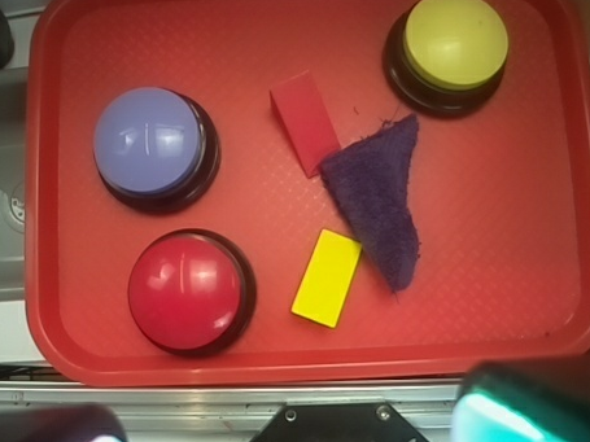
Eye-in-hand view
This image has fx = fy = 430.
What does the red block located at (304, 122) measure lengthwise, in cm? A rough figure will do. I make the red block located at (304, 122) about 6 cm.
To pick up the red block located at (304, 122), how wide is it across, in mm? Approximately 31 mm.
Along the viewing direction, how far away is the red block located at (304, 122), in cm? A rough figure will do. Looks like 29 cm.
